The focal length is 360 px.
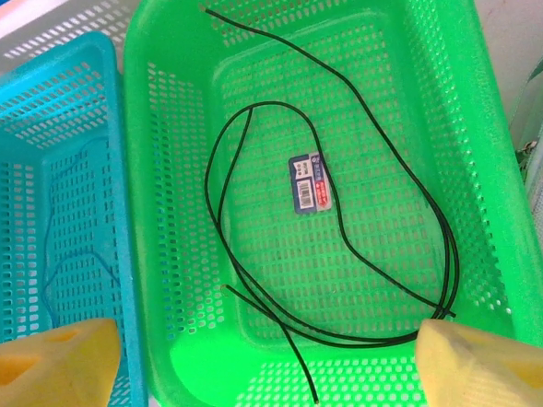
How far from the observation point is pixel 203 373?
0.28 metres

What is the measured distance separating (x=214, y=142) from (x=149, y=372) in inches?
8.83

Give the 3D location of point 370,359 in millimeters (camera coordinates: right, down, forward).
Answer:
(78, 123, 284)

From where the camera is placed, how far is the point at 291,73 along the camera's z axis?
1.174 ft

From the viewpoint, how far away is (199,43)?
1.177 feet

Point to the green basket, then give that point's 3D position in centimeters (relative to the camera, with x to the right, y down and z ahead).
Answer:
(513,264), at (12.9, 3.3, 19.3)

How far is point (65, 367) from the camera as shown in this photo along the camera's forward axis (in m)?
0.07

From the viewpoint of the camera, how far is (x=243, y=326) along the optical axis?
0.34 metres

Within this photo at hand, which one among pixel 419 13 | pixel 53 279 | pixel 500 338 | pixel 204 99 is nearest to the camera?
pixel 500 338

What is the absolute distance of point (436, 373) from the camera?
3.33 inches

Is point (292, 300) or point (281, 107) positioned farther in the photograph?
point (281, 107)

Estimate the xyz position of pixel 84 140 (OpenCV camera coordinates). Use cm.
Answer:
(-23.4, -7.9, 44.5)

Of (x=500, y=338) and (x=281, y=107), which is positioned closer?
(x=500, y=338)

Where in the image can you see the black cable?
(207,184)

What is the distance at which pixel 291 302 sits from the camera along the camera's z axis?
32.7 cm

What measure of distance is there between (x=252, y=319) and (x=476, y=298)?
0.616 ft

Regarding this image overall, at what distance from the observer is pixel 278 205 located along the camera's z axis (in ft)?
1.13

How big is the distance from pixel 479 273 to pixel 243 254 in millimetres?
199

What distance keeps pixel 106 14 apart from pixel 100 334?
0.40 meters
